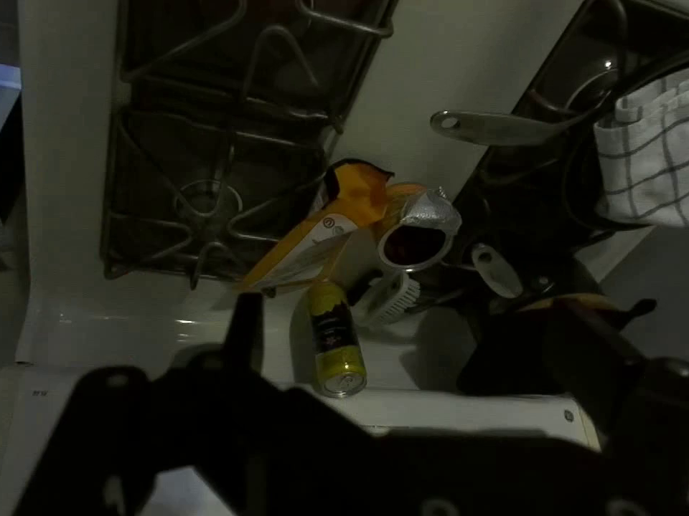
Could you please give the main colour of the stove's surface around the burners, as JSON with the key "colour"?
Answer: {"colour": "white"}
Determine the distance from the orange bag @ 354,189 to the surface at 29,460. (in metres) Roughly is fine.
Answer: 0.41 metres
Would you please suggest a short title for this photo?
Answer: Cluttered stovetop in dim light
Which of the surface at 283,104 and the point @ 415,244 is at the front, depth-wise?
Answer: the surface at 283,104
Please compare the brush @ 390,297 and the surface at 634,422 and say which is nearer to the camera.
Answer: the surface at 634,422
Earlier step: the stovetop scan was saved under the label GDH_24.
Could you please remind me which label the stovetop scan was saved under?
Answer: The stovetop scan was saved under the label GDH_24.
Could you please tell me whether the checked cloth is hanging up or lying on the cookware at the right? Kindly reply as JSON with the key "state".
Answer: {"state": "lying on the cookware"}
